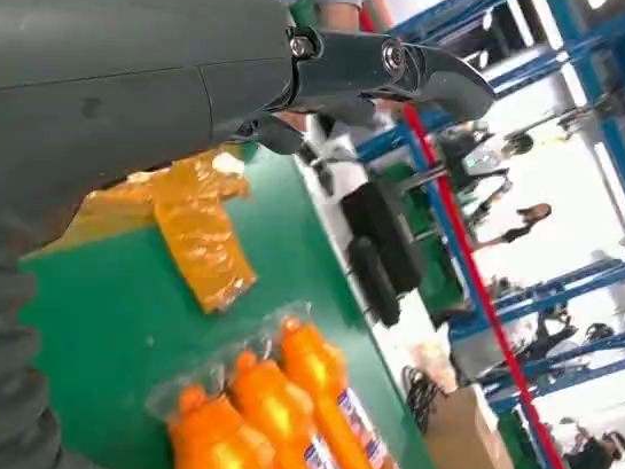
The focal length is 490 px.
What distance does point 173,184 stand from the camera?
0.489 m

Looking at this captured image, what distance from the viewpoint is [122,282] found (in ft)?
1.348

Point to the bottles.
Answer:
[279,424]

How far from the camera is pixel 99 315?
377mm

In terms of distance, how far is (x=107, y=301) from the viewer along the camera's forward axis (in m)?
0.389
